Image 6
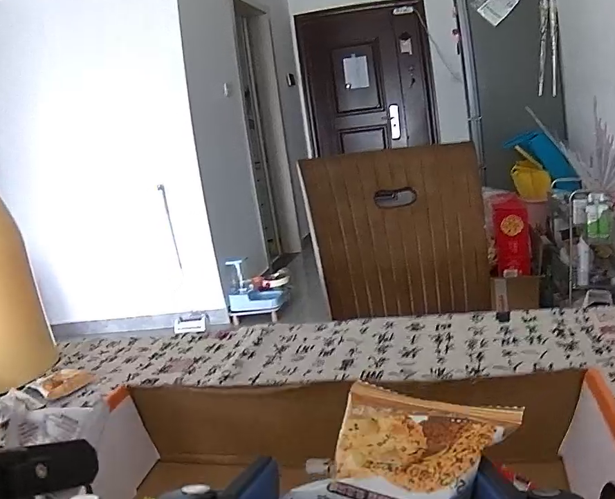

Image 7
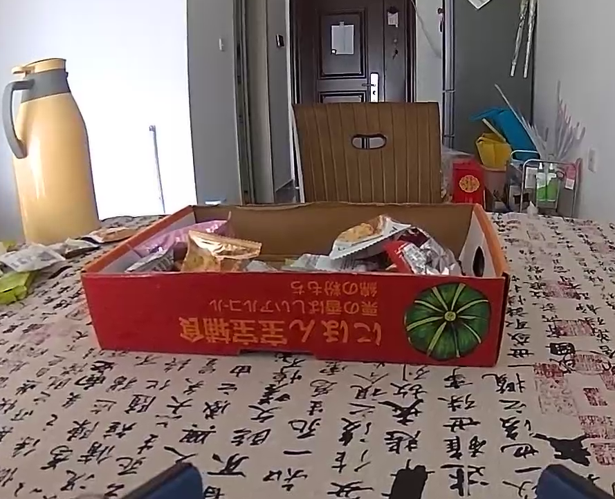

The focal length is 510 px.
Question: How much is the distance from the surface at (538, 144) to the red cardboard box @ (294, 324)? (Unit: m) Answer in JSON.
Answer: {"answer_m": 2.37}

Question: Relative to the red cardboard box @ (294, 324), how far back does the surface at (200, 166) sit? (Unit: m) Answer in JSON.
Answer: {"answer_m": 2.68}

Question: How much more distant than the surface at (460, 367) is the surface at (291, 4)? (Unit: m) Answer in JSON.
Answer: {"answer_m": 4.26}

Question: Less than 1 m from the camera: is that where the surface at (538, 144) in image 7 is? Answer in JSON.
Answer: {"answer": false}

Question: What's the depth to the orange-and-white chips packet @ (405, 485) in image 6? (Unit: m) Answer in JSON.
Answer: {"answer_m": 0.11}

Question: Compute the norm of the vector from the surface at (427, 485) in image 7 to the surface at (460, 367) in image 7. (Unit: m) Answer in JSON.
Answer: {"answer_m": 0.12}

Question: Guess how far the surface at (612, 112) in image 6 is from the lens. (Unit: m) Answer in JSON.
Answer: {"answer_m": 1.78}

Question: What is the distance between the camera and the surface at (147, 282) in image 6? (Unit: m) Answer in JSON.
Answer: {"answer_m": 2.94}

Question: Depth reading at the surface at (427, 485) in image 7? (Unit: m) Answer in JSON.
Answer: {"answer_m": 0.24}

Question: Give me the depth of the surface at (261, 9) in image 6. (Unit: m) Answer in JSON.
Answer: {"answer_m": 3.76}

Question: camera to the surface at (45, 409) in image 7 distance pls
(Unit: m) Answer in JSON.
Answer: {"answer_m": 0.32}

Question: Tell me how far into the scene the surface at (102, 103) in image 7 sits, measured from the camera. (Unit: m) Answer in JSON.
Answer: {"answer_m": 2.91}

